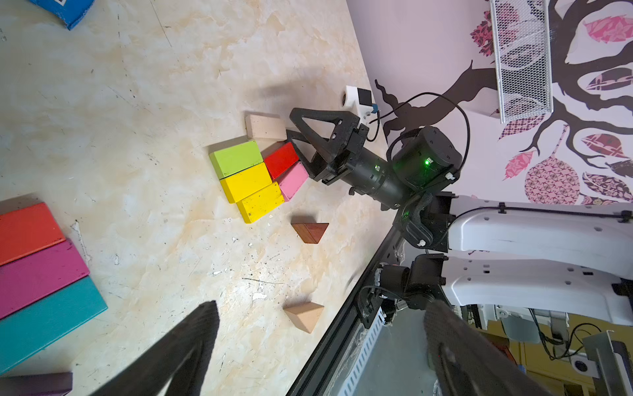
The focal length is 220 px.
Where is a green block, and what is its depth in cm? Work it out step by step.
Position in the image: (231, 160)
Edge pixels: (213, 167), (258, 149)
Size in the image = √((258 − 213)² + (167 − 149)²) = 48 px
Real size ≈ 6.1 cm
Distance = focal length × real size / size in the image = 220 × 6.1 / 48 = 28.0 cm
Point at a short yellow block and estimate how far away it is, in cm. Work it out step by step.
Position in the image: (258, 204)
Edge pixels: (241, 214), (281, 192)
Size in the image = √((281 − 241)² + (214 − 192)²) = 46 px
Real size ≈ 6.1 cm
Distance = focal length × real size / size in the image = 220 × 6.1 / 46 = 29.2 cm
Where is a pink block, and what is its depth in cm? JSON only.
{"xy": [291, 182], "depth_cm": 33.1}
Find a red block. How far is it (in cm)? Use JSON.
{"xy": [282, 158], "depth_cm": 32.4}
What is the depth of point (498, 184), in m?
0.587
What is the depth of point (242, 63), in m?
0.308
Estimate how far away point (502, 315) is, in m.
0.335
